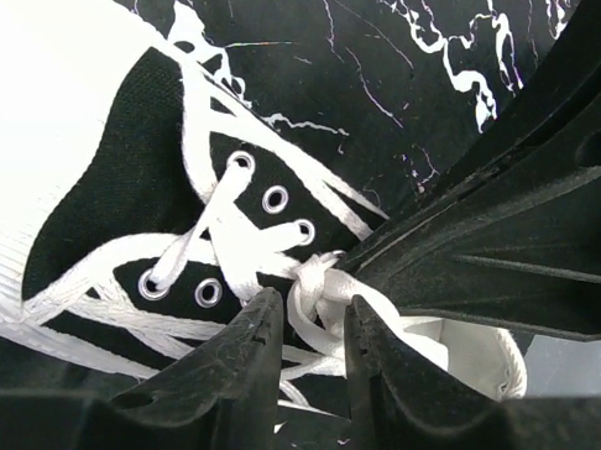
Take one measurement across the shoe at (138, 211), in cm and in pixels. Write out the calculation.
Physical size: about 8.7 cm
Edge pixels: (59, 357), (212, 78)
Size in pixels = sqrt((212 - 59)^2 + (357 - 78)^2) = 318 px
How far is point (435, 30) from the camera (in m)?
0.275
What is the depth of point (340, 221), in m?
0.168
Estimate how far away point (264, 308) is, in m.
0.126
